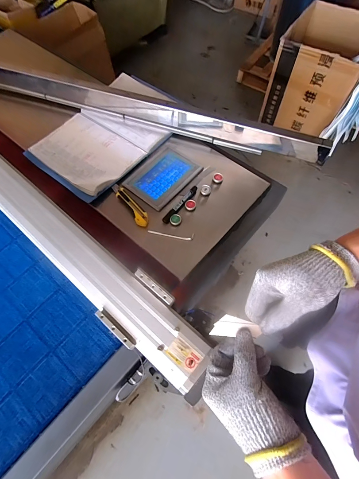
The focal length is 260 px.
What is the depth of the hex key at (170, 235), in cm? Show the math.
Edges: (148, 232), (193, 238)
Actual size across the view ~ 11.6 cm
Size in pixels = sqrt((193 - 148)**2 + (238 - 232)**2) = 45 px
Depth = focal length * actual size / size in pixels = 260 * 11.6 / 45 = 67.0 cm
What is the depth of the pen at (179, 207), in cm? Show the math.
Edges: (197, 187), (163, 222)
Actual size across the view ~ 13.1 cm
Size in pixels = sqrt((197 - 163)**2 + (222 - 187)**2) = 49 px
Depth = focal length * actual size / size in pixels = 260 * 13.1 / 49 = 69.5 cm
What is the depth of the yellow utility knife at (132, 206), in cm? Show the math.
Edges: (115, 184), (146, 226)
Actual size across the view ~ 14.0 cm
Size in pixels = sqrt((146 - 115)**2 + (226 - 184)**2) = 52 px
Depth = focal length * actual size / size in pixels = 260 * 14.0 / 52 = 70.0 cm
